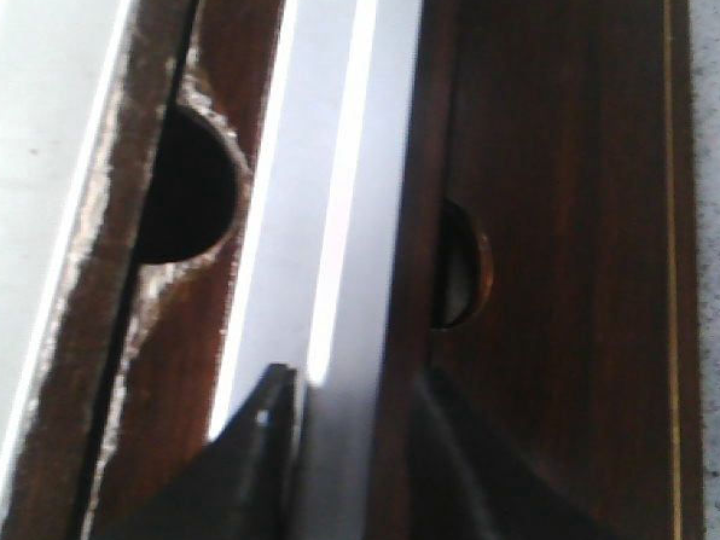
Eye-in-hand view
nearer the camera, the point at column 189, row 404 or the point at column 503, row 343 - the point at column 189, row 404
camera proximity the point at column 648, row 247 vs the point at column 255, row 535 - the point at column 255, row 535
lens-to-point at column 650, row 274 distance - 21 cm
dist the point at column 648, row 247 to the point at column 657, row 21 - 10 cm
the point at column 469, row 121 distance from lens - 19 cm
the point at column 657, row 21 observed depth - 24 cm
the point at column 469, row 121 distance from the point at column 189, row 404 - 12 cm
